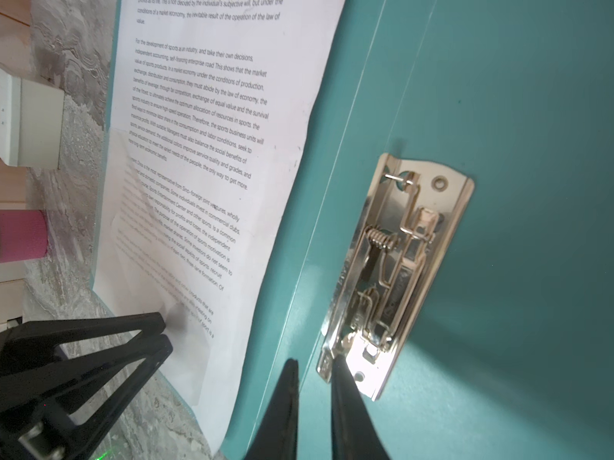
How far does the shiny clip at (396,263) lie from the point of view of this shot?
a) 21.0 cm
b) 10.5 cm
b
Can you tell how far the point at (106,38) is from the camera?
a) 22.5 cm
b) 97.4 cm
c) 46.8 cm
a
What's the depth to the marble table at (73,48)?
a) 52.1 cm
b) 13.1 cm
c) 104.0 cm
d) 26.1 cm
d
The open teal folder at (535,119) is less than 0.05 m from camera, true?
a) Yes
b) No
b
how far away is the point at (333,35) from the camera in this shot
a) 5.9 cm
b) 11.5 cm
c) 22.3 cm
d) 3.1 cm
b
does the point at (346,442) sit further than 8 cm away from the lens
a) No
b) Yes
a
